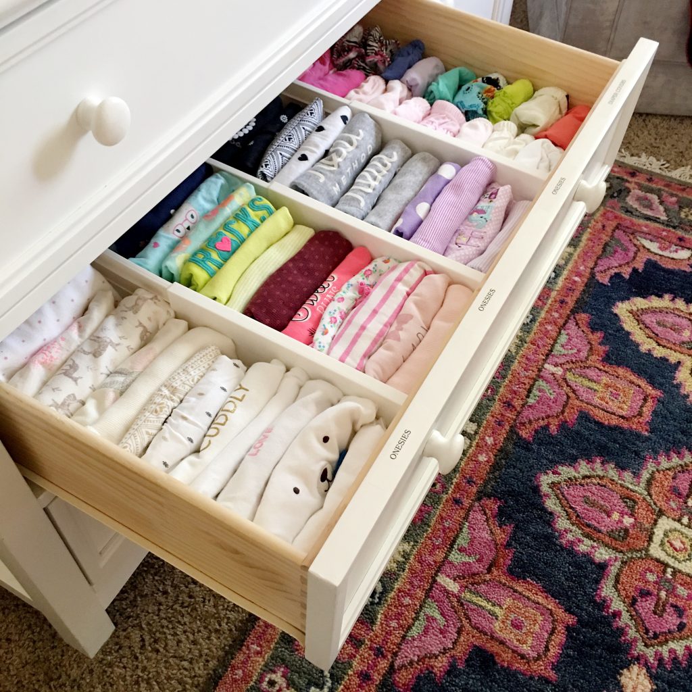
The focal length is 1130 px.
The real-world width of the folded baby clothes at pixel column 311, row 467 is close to 4.9cm.
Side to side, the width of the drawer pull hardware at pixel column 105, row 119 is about 3.7cm.
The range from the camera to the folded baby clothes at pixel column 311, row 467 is 100.5cm.
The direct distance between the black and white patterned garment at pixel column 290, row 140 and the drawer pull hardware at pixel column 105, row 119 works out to 40.3cm.
